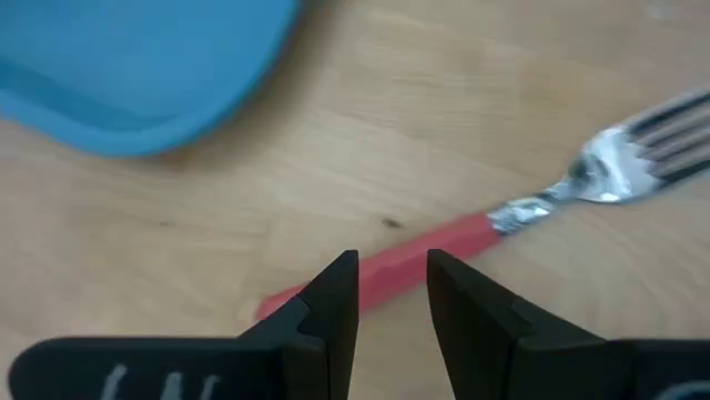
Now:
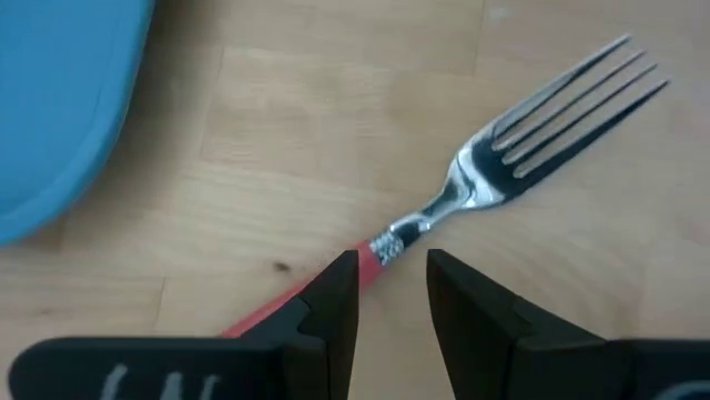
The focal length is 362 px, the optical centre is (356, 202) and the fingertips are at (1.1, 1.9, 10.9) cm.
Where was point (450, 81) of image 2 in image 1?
[591, 72]
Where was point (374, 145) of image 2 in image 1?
[501, 122]
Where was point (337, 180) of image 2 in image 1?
[460, 151]
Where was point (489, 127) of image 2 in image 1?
[626, 123]
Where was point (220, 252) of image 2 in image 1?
[332, 199]
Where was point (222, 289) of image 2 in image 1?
[329, 234]
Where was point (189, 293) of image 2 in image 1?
[297, 232]
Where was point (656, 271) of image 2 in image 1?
out of view
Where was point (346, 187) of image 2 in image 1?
[468, 159]
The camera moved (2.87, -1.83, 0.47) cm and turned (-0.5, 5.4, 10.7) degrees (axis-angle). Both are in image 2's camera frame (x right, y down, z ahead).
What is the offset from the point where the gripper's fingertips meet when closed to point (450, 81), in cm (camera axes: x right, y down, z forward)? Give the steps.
Match in image 1: (591, 72)
Lens distortion: small
Without the rotation = (591, 72) rotated by (0.5, -5.4, -10.7) degrees = (520, 39)
Shift in x = 520 - 450 = 70 px
Pixels from centre = 520 - 356 = 164 px
Depth = (focal length * move right - pixels from centre * move ahead) / shift = (362 * 2.87 - 164 * 0.47) / 70 = (1038.94 - 77.08) / 70 = 961.86 / 70 = 13.7 cm
Right of the camera = (x - centre x) * depth / focal length = (450 - 356) * 13.7 / 362 = 3.6 cm
Down from the camera = (y - centre y) * depth / focal length = (81 - 202) * 13.7 / 362 = -4.6 cm
Offset = (right, down, depth) - fingertips = (3.6, -4.6, 13.7) - (1.1, 1.9, 10.9) = (2.5, -6.5, 2.8) cm
Is that point where the fingertips would close? no
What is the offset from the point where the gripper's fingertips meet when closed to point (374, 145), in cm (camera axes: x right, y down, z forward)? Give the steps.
Match in image 1: (501, 122)
Lens distortion: small
Without the rotation = (501, 122) rotated by (0.5, -5.4, -10.7) degrees = (446, 99)
Shift in x = 446 - 374 = 72 px
Pixels from centre = 446 - 356 = 90 px
Depth = (focal length * move right - pixels from centre * move ahead) / shift = (362 * 2.87 - 90 * 0.47) / 72 = (1038.94 - 42.3) / 72 = 996.64 / 72 = 13.8 cm
Right of the camera = (x - centre x) * depth / focal length = (374 - 356) * 13.8 / 362 = 0.7 cm
Down from the camera = (y - centre y) * depth / focal length = (145 - 202) * 13.8 / 362 = -2.2 cm
Offset = (right, down, depth) - fingertips = (0.7, -2.2, 13.8) - (1.1, 1.9, 10.9) = (-0.4, -4.1, 2.9) cm
Is that point where the fingertips would close? no
